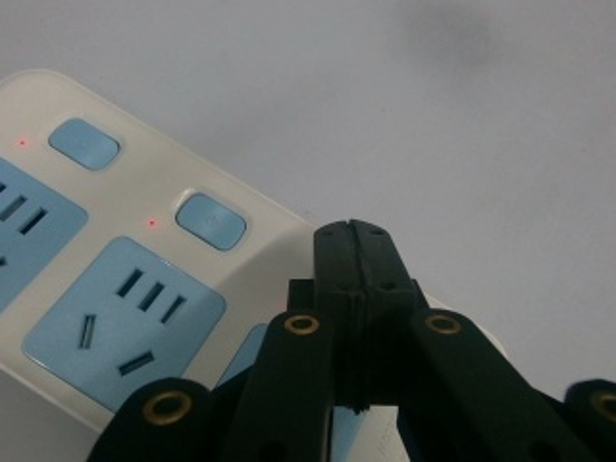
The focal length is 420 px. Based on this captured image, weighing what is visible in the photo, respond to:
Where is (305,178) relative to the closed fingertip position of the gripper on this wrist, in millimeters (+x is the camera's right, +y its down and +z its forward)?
(-11, -27, 44)

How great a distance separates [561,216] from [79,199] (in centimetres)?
17.7

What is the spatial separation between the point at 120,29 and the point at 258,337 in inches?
5.63

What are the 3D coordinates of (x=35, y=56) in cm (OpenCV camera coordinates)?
(-10.3, -6.6, 15.8)

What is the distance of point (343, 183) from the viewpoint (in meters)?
0.160

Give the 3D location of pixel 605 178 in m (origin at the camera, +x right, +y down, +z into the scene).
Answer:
(0.135, -0.024, 0.187)

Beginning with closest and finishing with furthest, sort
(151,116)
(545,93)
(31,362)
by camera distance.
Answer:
(31,362)
(151,116)
(545,93)

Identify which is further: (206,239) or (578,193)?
(578,193)

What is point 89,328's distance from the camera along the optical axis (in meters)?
0.096

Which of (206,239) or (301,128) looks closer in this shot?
(206,239)

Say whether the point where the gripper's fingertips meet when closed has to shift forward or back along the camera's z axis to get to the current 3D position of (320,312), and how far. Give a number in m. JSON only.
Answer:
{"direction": "back", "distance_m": 0.038}

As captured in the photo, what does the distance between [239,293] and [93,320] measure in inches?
1.35

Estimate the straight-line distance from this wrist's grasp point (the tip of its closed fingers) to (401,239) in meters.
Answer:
0.048

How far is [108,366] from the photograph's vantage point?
94 mm

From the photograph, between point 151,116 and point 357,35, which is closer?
point 151,116

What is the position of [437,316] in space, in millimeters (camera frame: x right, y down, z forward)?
(24, 16, 76)

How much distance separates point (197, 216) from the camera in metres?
0.113

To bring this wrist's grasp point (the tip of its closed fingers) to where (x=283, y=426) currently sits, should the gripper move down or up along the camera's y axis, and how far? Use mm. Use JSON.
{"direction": "down", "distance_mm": 16}

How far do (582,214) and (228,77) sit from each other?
0.159 metres

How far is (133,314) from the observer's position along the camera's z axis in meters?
0.099

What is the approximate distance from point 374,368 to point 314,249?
3.7cm

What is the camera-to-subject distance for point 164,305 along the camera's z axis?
102mm

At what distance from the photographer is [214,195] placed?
116 millimetres

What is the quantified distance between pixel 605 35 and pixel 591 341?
18.1 cm

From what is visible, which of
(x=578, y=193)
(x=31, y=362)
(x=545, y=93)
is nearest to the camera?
(x=31, y=362)

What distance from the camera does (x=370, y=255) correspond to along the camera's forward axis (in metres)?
0.092

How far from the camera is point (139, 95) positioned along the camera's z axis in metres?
0.159
